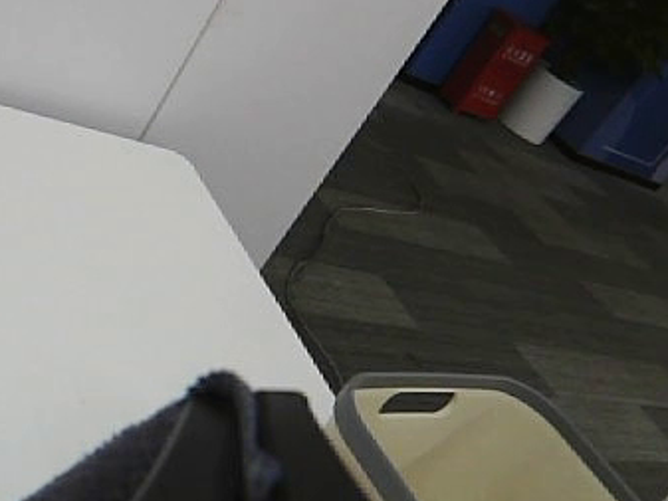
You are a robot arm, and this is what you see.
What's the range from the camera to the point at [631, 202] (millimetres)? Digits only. 5599
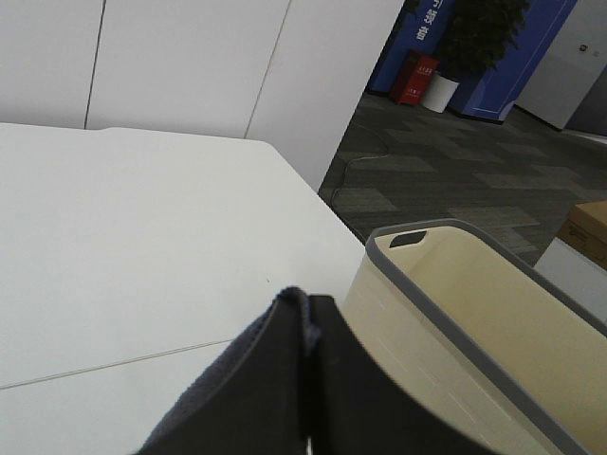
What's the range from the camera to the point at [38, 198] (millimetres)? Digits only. 734
